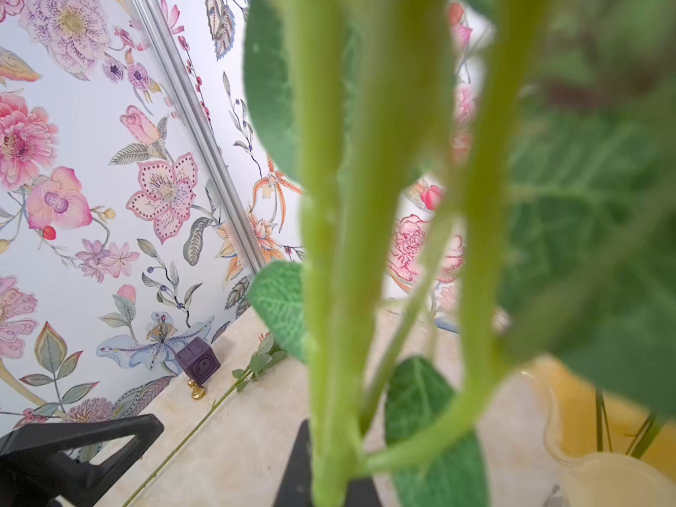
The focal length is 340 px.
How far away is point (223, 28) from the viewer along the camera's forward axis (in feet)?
1.831

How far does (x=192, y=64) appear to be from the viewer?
0.649 metres

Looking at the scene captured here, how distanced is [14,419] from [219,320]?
39.5 centimetres

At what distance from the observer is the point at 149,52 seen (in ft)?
2.082

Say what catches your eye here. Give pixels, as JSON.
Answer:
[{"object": "blue flowers", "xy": [323, 221]}]

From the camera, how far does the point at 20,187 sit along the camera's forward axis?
0.513 m

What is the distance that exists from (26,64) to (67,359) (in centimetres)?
45.7

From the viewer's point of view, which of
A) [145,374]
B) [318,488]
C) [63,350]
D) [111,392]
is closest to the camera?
[318,488]

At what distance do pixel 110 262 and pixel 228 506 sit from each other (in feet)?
1.471

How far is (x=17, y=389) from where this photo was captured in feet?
1.786

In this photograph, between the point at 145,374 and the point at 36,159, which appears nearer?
the point at 36,159

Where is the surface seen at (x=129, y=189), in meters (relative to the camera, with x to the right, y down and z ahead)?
(-0.404, -0.116, 0.641)

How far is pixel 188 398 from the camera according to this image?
25.50 inches

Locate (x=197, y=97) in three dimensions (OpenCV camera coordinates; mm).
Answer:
(-293, -302, 691)

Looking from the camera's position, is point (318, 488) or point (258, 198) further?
point (258, 198)

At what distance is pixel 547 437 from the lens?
242mm

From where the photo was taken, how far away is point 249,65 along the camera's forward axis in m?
0.089
